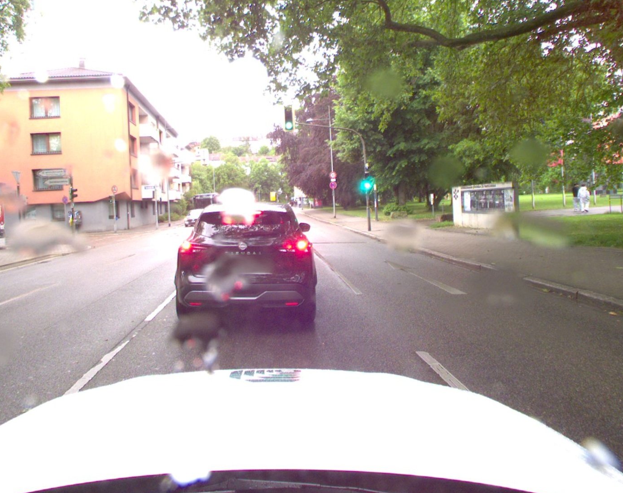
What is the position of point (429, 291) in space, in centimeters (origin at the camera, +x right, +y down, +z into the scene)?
(199, 74, 809)

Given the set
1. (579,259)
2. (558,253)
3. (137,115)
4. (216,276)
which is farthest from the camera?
(137,115)

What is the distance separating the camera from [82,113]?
31.0 m

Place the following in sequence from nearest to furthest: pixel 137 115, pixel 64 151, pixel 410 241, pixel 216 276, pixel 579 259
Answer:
pixel 216 276 < pixel 579 259 < pixel 410 241 < pixel 64 151 < pixel 137 115

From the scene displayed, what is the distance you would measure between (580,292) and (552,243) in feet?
20.4

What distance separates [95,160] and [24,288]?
2618 centimetres

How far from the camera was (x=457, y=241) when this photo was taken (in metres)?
15.2

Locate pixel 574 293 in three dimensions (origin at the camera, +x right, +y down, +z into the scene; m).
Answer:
(4.09, 0.70, 7.61)

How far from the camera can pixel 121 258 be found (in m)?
13.8

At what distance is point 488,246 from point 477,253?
1.48m

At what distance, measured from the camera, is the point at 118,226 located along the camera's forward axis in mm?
33333

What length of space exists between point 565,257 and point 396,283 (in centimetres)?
429

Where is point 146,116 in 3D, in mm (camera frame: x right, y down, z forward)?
(-16670, -12781, 41037)

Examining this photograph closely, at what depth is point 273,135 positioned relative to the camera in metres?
62.6

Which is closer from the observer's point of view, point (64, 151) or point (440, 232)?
point (440, 232)

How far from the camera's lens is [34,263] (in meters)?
13.7

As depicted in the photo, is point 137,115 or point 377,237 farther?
point 137,115

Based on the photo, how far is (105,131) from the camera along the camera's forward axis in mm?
31427

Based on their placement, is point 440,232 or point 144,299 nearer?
point 144,299

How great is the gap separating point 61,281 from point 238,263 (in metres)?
6.56

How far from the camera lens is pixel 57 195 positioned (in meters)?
31.4

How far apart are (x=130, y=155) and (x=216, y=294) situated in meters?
32.6

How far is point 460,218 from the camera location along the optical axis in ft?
69.1
